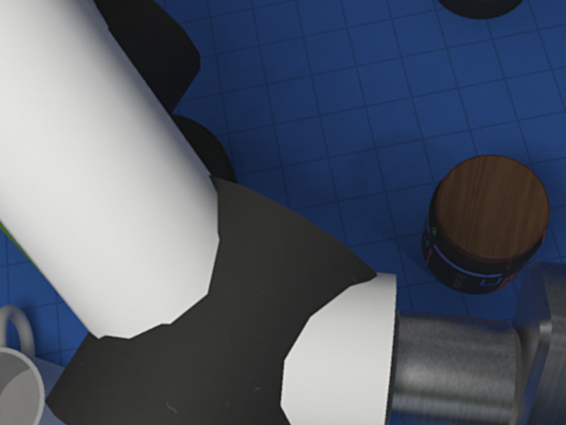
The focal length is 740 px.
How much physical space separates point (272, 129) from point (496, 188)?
0.681 feet

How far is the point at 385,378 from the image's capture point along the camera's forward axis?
0.884 ft

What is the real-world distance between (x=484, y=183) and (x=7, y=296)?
0.379 metres

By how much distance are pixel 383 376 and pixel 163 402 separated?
79 mm

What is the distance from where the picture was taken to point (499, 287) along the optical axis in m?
0.541

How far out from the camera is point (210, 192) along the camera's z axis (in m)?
0.287

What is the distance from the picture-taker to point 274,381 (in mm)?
272

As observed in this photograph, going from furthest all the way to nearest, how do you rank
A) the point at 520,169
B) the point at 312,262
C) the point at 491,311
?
1. the point at 491,311
2. the point at 520,169
3. the point at 312,262

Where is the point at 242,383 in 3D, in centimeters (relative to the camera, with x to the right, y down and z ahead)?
(-1.4, 6.2, 26.7)

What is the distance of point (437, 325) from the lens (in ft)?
0.962

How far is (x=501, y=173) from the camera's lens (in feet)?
1.592

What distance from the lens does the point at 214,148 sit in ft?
1.901

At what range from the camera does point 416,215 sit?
58.2cm

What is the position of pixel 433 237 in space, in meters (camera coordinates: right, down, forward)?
(0.102, 0.017, 0.503)

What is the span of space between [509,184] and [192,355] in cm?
29.0

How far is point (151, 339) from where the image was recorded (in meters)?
0.269

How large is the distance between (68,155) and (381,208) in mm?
365

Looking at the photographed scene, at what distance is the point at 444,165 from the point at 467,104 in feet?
0.190

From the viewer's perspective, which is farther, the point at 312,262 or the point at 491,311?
the point at 491,311

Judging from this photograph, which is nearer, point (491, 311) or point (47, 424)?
point (47, 424)

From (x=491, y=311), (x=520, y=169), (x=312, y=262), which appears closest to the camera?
(x=312, y=262)

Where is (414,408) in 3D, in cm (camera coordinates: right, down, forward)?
(5.0, 7.5, 28.4)
